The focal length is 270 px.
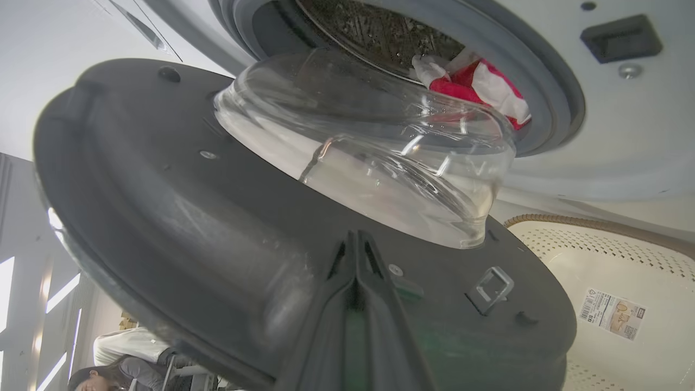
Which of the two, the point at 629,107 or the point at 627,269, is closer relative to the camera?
the point at 629,107

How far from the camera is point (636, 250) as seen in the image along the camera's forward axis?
35.5 centimetres

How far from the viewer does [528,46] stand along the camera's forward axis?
0.447 feet

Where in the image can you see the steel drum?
[380,30]

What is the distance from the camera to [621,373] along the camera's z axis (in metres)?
0.38

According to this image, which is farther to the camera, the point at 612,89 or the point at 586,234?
the point at 586,234

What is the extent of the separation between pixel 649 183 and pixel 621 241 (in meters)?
0.20

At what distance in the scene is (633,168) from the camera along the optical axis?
21.5 cm

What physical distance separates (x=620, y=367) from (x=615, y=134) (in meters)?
0.43

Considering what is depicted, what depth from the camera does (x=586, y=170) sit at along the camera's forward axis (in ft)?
0.88

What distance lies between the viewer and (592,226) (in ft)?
1.24

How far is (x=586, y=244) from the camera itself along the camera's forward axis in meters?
0.43

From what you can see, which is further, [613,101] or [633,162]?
[633,162]

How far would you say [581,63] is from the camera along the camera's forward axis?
13.2cm

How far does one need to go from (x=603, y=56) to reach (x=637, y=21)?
2.7cm

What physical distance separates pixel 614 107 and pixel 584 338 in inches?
18.71

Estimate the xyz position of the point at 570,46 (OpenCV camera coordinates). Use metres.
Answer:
(0.108, -0.074, 0.124)

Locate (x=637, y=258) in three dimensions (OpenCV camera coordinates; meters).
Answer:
(0.427, 0.089, 0.377)
